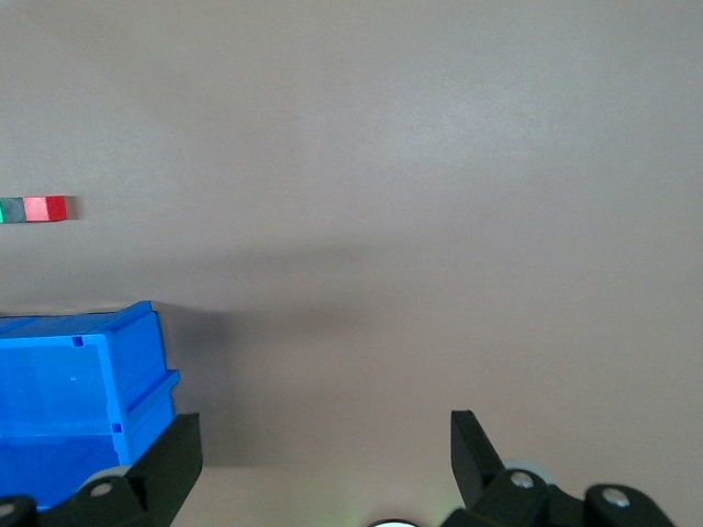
The picture puts the surface at (x=575, y=211) at a depth of 57.5 cm.
The picture puts the surface at (x=394, y=215) at a depth of 59.5 cm.
The picture puts the surface at (x=178, y=384) at a depth of 67.3 cm.
